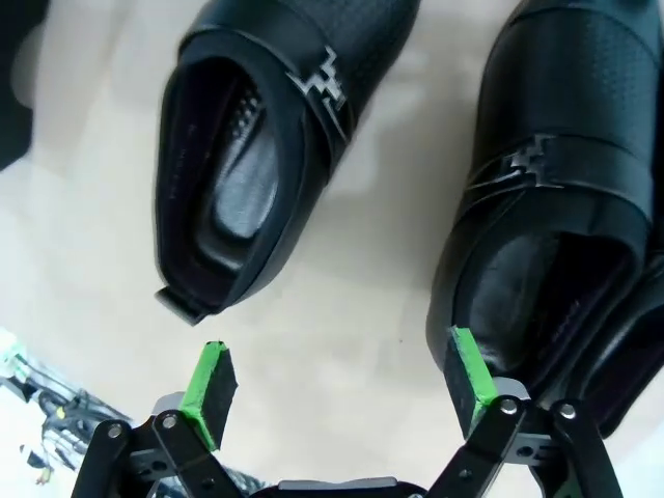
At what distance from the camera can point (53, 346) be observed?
37.4cm

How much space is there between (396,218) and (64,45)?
0.29 m

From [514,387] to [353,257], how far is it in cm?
15.1

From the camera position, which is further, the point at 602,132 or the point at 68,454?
the point at 68,454

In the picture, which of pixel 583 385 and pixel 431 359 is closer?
pixel 583 385

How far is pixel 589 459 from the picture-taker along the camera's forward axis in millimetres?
65

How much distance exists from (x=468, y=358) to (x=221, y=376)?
0.08 meters

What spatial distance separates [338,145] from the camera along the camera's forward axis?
0.519ft

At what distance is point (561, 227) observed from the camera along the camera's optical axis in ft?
0.39

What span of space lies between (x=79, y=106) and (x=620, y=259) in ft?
1.17

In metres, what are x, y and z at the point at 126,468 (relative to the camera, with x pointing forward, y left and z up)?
(0.078, 0.055, -0.055)

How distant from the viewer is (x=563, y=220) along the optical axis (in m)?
0.12

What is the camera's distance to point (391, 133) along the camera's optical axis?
0.20 metres

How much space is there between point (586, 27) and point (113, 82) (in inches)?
11.49

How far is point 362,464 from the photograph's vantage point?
0.34m

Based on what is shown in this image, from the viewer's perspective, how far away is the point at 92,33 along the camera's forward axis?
202 millimetres

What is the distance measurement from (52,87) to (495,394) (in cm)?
35.8

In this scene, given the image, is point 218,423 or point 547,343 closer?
point 218,423

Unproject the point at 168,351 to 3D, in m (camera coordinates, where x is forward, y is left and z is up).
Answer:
(0.319, 0.152, -0.085)

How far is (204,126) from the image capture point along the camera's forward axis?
166 mm

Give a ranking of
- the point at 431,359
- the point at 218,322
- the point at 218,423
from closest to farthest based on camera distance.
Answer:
the point at 218,423, the point at 431,359, the point at 218,322

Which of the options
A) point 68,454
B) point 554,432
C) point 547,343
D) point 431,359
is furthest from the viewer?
point 68,454

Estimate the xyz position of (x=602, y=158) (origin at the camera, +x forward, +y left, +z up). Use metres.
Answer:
(0.114, -0.102, 0.038)
